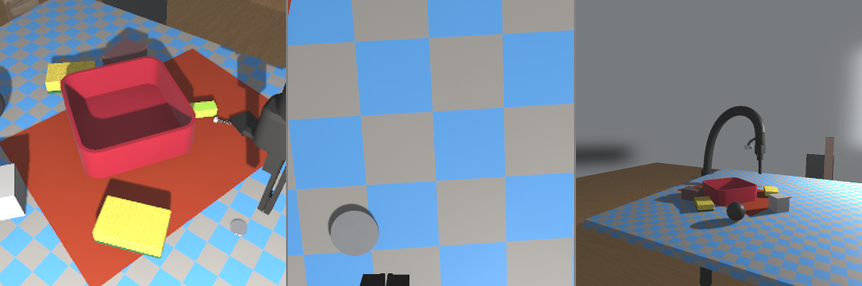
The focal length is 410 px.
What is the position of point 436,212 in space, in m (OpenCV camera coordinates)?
(0.003, 0.035, 0.211)

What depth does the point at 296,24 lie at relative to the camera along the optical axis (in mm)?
191

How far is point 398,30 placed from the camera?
19.4 cm

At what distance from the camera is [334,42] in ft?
0.634

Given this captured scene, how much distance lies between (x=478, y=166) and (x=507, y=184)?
0.059 ft

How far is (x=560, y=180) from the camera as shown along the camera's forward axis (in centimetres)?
21.2

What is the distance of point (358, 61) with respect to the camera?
0.642ft

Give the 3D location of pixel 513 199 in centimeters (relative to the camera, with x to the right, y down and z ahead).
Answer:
(4.2, 2.9, 21.2)

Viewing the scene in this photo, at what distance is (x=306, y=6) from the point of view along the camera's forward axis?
190mm

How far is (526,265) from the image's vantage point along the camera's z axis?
0.219 meters

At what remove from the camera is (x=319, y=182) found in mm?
205

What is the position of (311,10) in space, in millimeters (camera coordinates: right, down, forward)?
(-55, -61, 190)

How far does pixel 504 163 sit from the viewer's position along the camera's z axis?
209mm
